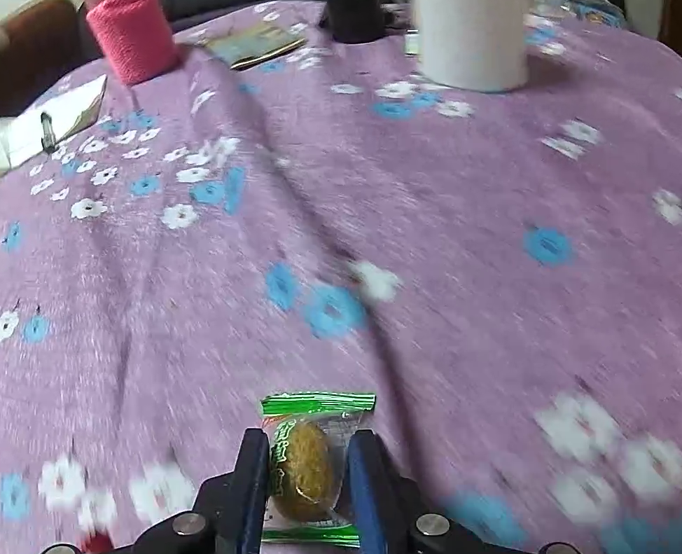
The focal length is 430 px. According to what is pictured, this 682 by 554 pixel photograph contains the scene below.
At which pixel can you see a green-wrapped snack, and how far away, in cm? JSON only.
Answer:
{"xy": [304, 470], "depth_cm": 10.5}

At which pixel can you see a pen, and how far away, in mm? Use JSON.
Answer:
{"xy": [46, 125], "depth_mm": 372}

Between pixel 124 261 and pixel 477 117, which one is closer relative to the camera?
pixel 124 261

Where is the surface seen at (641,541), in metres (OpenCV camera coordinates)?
(0.098, 0.078, 0.092)

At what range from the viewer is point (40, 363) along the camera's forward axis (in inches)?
6.54

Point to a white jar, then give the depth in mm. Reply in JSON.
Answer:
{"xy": [472, 22], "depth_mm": 234}

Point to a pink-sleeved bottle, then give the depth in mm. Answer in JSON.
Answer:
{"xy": [132, 25], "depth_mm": 349}

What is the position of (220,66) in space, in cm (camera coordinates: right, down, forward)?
(-10.3, -19.5, 34.8)

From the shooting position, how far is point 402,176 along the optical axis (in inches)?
8.37

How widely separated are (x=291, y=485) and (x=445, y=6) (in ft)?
0.907

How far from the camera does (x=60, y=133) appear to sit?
13.72 inches

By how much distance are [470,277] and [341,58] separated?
10.22 inches

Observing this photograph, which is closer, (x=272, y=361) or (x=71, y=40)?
(x=272, y=361)

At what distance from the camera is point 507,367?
14.0 centimetres

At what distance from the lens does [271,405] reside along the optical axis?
13.7 centimetres

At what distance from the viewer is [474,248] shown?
0.177 m

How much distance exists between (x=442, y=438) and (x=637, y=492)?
72 mm

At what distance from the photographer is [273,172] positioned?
203 millimetres

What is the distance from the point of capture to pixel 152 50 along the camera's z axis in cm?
38.3

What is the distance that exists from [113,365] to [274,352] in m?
0.072

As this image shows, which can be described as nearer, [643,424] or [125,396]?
[643,424]
